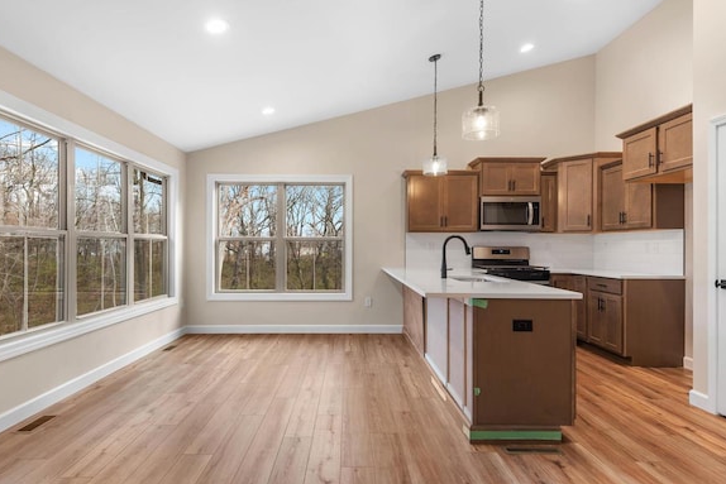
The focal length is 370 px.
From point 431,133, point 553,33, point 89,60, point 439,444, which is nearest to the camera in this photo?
point 439,444

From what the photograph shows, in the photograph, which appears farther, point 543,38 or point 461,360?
point 543,38

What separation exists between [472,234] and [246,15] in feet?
12.4

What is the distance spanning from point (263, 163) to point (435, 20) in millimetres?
2787

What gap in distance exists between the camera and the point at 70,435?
2217mm

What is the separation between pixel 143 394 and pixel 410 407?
83.3 inches

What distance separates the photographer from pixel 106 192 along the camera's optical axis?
11.7 feet

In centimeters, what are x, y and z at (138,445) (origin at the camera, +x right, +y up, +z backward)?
(-133, -121, -211)

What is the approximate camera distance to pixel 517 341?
227 cm

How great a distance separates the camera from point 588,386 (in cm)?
324

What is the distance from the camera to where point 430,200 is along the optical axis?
4.83 m

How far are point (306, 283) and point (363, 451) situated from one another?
324cm

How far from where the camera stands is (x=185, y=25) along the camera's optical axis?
256 cm

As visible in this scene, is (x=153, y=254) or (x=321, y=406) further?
(x=153, y=254)

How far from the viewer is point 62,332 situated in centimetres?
280

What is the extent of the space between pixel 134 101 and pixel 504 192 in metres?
4.25

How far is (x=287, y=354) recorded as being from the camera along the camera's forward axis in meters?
4.03

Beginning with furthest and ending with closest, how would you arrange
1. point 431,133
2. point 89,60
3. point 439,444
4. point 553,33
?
point 431,133, point 553,33, point 89,60, point 439,444

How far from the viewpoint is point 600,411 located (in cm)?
272

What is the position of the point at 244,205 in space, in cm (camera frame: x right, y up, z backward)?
(-169, 52, -519)

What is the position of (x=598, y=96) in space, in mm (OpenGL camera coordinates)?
(3220, 1987, -5221)

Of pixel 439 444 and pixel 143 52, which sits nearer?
pixel 439 444

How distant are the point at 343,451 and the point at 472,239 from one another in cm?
368
